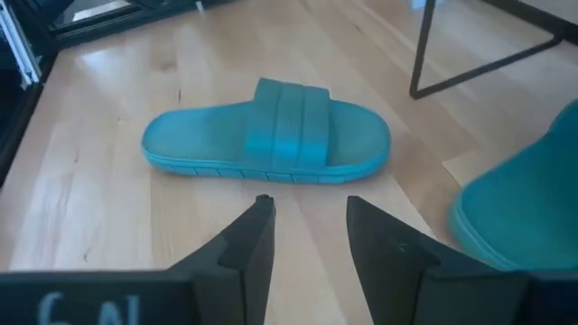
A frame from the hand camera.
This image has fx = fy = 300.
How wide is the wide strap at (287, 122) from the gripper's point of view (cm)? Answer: 7.2cm or so.
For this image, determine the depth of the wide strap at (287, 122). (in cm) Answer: Maybe 26.1cm.
